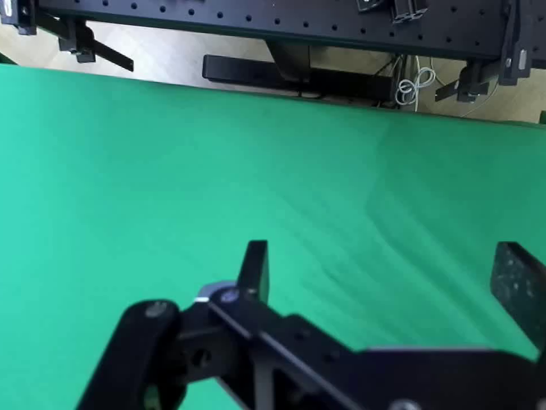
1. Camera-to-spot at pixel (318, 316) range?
around 635mm
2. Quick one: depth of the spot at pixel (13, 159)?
around 637mm
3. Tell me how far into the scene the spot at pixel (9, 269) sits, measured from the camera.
around 666mm
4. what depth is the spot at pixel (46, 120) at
around 623mm
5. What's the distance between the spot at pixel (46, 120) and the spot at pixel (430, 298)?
around 619mm
